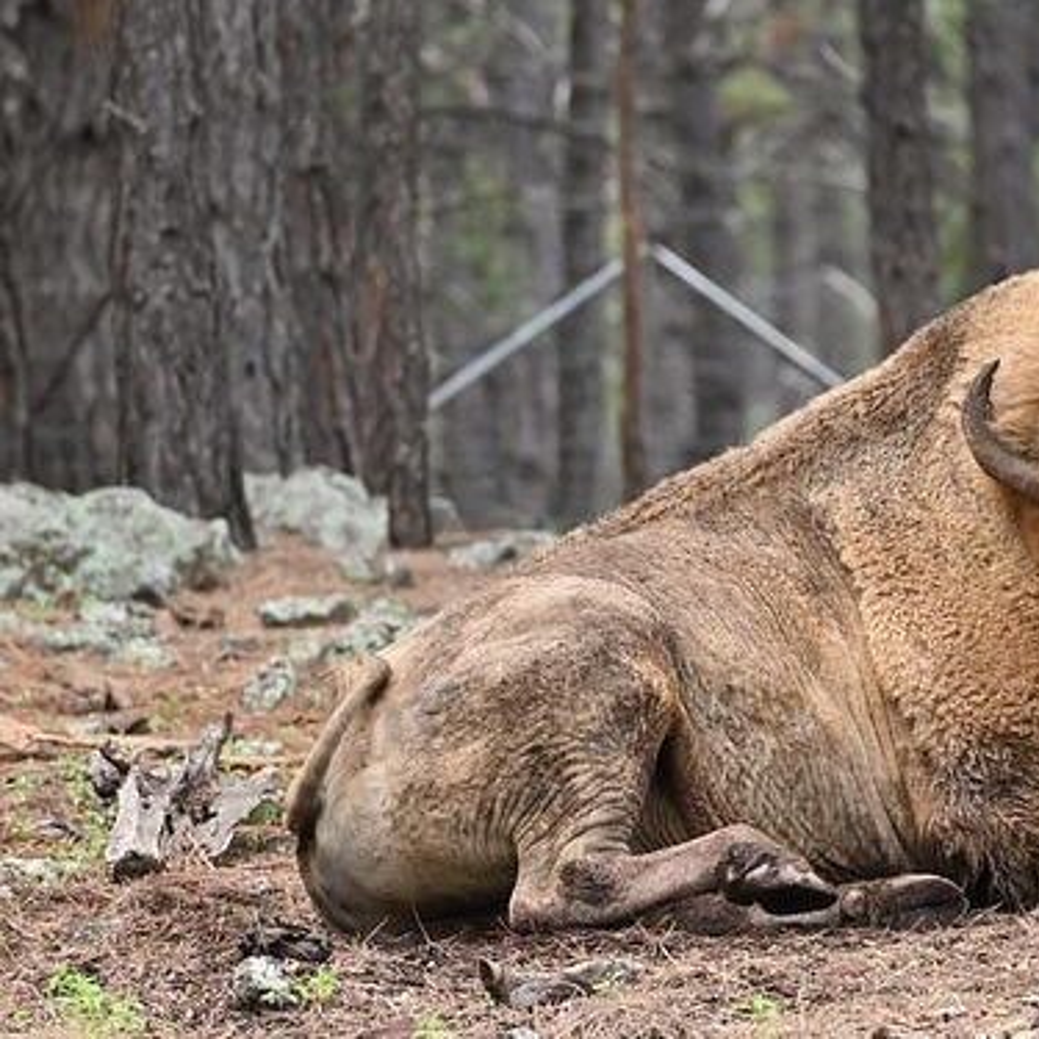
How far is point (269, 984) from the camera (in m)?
12.125
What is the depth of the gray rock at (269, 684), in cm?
2068.7
